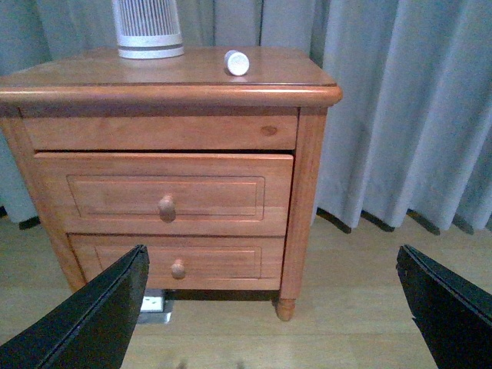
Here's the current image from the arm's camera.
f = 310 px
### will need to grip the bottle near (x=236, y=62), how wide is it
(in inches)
1.3 inches

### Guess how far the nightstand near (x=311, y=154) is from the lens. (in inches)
17.4 inches

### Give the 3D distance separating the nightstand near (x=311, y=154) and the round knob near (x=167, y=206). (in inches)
9.1 inches

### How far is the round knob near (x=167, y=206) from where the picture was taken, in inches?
18.6 inches

